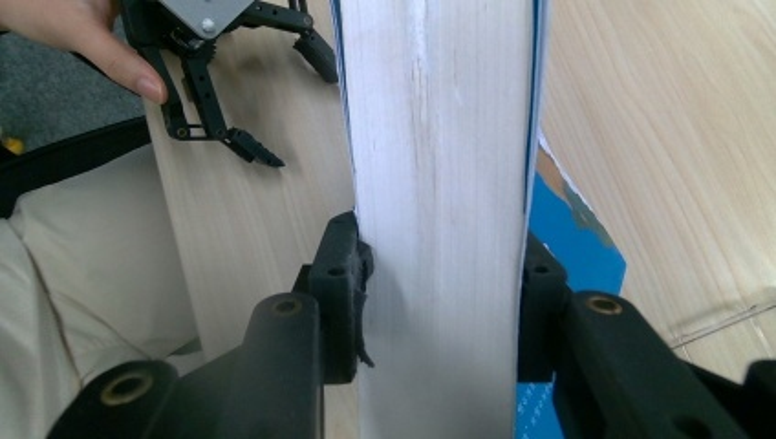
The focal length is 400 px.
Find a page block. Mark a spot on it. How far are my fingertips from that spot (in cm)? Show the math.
Where the fingertips would meet: pixel (418, 249), depth ≈ 11.2 cm
Page block: pixel (440, 183), depth ≈ 8.0 cm
Ahead = object depth - fingertip depth = 8.0 - 11.2 = -3.2 cm
Right of the fingertips ≈ 0.2 cm
Down from the fingertips ≈ -1.6 cm
Total distance = √(ahead² + right² + down²) = √((-3.2)² + 0.2² + (-1.6)²) = 3.6 cm
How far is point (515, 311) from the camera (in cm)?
8.1
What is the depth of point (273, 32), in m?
0.317
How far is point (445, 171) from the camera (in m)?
0.079
